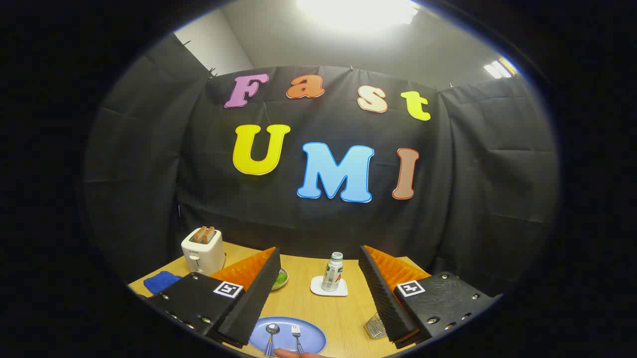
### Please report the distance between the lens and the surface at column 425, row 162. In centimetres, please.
51.5

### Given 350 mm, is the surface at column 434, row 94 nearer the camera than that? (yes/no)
no

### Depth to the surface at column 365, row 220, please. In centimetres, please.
53.3

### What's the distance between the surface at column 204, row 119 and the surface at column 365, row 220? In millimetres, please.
790

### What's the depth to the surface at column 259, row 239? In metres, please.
0.529

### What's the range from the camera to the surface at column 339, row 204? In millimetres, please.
525

